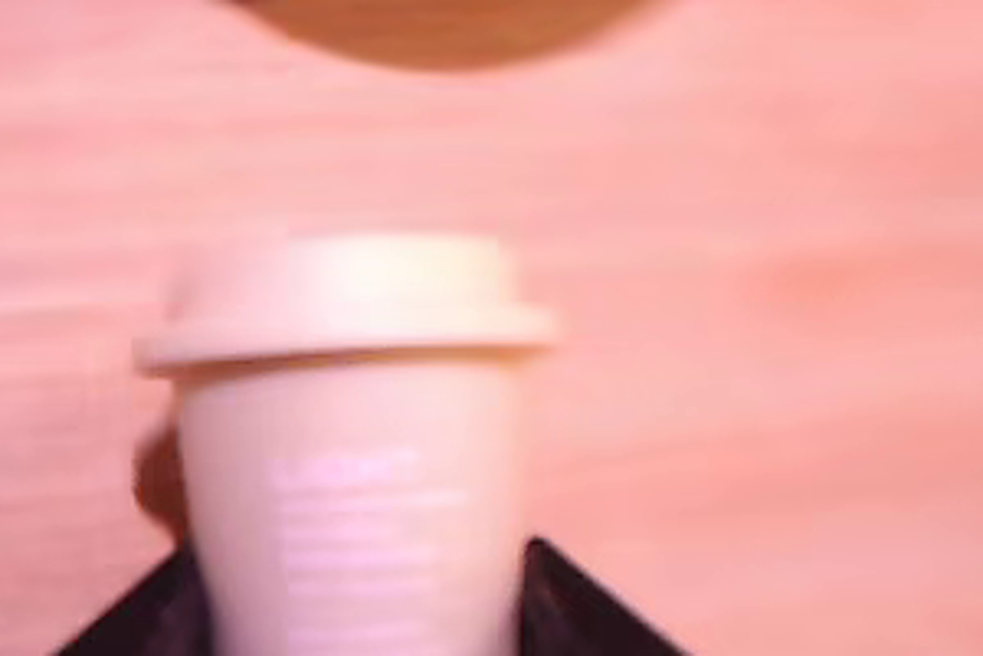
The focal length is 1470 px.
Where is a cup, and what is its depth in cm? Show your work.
Pixel: (342, 365)
Edges: (191, 524), (522, 524)
Apparent size = 522 - 191 = 331 px
Actual size: about 2.6 cm
Depth = focal length * actual size / apparent size = 1470 * 2.6 / 331 = 11.5 cm
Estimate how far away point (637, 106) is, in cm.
17.3
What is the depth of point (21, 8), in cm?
16.5
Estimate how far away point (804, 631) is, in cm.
15.6
